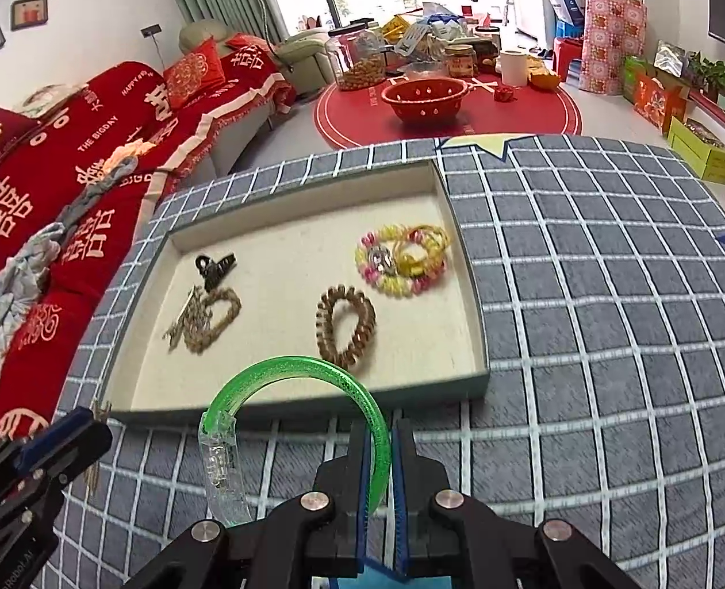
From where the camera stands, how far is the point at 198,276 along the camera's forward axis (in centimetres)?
32.9

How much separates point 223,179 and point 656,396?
53.4cm

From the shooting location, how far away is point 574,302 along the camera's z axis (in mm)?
211

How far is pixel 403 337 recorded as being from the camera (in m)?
0.225

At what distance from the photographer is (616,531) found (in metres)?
0.117

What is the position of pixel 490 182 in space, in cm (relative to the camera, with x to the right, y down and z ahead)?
(12.0, -11.1, 31.3)

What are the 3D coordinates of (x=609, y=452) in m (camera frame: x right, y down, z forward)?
(0.137, 0.083, 0.146)

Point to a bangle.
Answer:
[295, 373]

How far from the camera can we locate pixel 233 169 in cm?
180.0

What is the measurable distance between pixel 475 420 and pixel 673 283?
0.651 feet

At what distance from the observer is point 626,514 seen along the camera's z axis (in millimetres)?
120

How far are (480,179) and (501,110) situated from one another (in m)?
0.509

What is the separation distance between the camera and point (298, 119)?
205.2 cm

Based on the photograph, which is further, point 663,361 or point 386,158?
point 386,158

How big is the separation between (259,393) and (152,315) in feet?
0.553

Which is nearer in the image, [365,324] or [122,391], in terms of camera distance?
[365,324]

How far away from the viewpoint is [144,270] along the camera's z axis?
0.385 meters

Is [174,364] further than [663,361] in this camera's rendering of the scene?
Yes
